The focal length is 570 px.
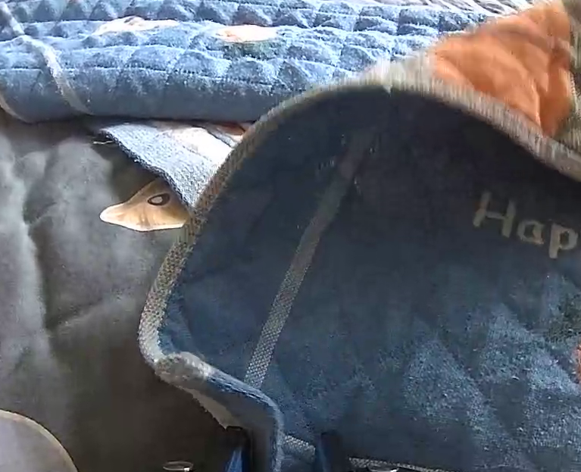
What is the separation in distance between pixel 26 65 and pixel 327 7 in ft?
0.60

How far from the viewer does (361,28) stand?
1.062 feet

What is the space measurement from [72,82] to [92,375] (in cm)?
16.2

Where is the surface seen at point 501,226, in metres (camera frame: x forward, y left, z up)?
(0.172, -0.067, 0.004)

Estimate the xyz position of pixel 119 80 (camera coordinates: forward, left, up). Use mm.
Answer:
(262, 83, 77)

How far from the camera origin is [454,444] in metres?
0.13

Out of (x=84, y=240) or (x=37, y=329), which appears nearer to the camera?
(x=37, y=329)

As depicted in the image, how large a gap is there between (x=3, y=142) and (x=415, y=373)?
0.765 feet

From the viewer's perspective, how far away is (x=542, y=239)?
17.0cm

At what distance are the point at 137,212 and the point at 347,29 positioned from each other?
176 mm

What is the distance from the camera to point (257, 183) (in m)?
0.17

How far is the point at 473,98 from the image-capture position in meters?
0.17

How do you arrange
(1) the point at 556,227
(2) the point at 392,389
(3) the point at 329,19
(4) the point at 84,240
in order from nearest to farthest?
1. (2) the point at 392,389
2. (1) the point at 556,227
3. (4) the point at 84,240
4. (3) the point at 329,19

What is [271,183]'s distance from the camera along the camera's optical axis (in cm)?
16.9

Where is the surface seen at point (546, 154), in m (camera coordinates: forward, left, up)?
(0.169, -0.082, 0.028)

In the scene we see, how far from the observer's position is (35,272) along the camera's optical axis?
19.8 centimetres

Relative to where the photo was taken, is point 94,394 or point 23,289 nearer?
point 94,394

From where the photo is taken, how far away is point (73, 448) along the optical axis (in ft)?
0.49

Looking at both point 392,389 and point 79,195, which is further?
point 79,195

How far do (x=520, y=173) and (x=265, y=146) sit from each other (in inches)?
3.26

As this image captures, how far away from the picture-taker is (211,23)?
33.8 cm

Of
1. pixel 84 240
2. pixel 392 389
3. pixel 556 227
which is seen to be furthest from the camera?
pixel 84 240

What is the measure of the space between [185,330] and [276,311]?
0.03 m
